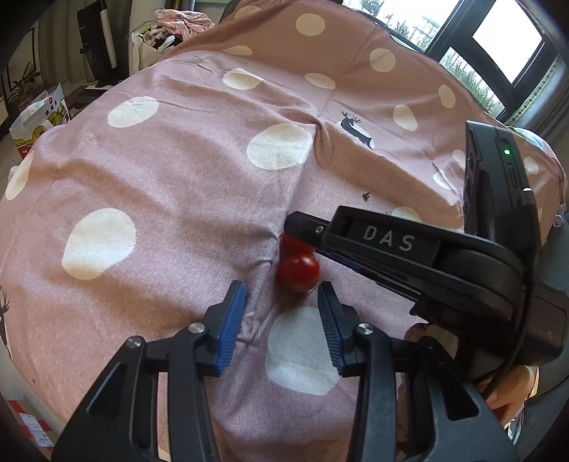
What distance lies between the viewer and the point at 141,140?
0.176m

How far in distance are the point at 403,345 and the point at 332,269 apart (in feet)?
0.363

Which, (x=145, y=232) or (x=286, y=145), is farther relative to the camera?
(x=286, y=145)

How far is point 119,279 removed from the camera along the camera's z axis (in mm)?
106

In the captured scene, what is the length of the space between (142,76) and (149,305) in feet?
1.151

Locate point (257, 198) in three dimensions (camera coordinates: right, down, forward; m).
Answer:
(-0.021, -0.026, 0.162)

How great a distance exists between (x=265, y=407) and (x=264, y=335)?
50mm

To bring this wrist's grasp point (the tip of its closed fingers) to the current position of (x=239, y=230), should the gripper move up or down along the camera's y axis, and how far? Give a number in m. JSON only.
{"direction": "up", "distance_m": 0.037}

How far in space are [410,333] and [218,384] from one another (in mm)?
100

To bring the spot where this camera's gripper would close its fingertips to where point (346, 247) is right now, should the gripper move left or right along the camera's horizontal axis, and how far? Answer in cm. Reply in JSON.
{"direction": "right", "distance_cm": 2.4}

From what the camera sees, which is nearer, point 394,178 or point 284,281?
point 284,281

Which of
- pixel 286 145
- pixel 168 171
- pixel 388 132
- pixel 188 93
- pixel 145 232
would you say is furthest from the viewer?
pixel 388 132

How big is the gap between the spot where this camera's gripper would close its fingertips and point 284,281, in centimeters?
1.5

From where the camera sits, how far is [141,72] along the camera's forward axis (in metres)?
0.234

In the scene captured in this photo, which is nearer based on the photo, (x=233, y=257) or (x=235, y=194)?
(x=233, y=257)

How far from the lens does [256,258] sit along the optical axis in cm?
13.1

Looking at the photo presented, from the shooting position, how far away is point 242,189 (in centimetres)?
16.9

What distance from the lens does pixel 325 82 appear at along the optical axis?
37.7cm

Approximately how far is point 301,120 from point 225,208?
148 millimetres

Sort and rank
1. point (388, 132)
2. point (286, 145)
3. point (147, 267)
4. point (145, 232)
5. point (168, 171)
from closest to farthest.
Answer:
1. point (147, 267)
2. point (145, 232)
3. point (168, 171)
4. point (286, 145)
5. point (388, 132)

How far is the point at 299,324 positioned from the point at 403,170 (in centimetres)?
22.4

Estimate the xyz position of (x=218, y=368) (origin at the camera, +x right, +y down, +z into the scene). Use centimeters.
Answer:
(-2.4, 4.9, 6.5)

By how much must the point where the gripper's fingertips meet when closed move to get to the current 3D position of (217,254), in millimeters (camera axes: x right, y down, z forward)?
(-44, -21, 8)

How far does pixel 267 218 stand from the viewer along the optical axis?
14.9 centimetres

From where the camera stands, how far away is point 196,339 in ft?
0.236

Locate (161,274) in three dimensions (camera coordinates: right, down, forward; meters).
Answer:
(-0.077, 0.026, 0.118)

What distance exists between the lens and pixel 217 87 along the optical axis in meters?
0.250
